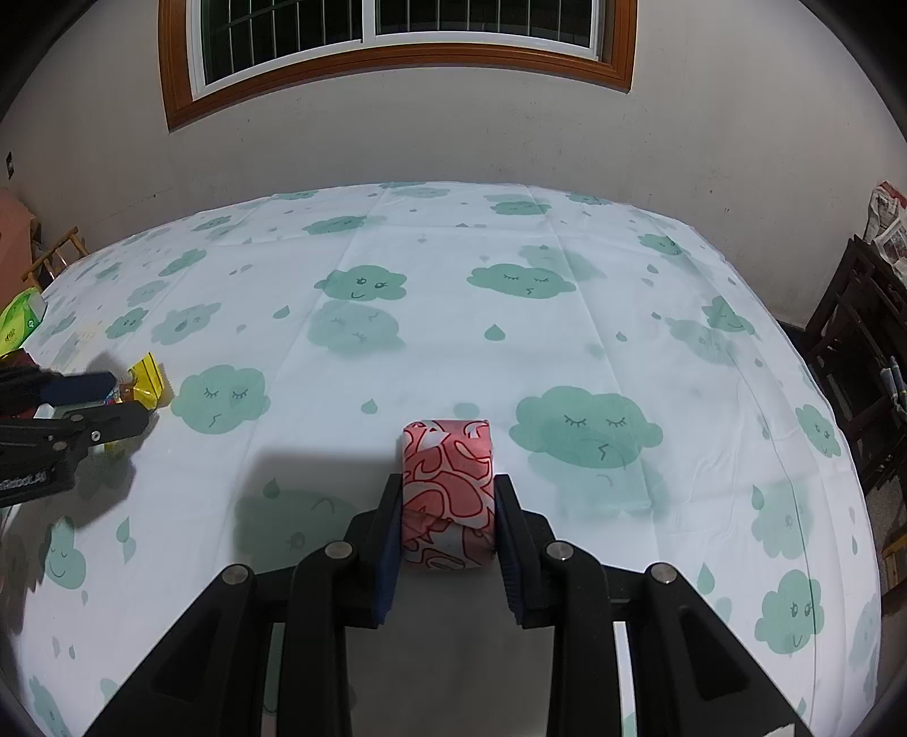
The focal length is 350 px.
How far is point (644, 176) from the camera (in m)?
0.82
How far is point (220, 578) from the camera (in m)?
0.06
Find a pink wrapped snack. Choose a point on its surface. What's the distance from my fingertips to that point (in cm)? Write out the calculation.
Where the fingertips would meet: at (449, 488), depth ≈ 12.9 cm
Pink wrapped snack: at (447, 487), depth ≈ 10.5 cm
Forward = object depth - fingertip depth = 10.5 - 12.9 = -2.4 cm
Right of the fingertips ≈ -0.1 cm
Down from the fingertips ≈ -0.7 cm
Total distance = √(forward² + right² + down²) = √((-2.4)² + (-0.1)² + (-0.7)²) = 2.5 cm
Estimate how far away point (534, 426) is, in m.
0.15
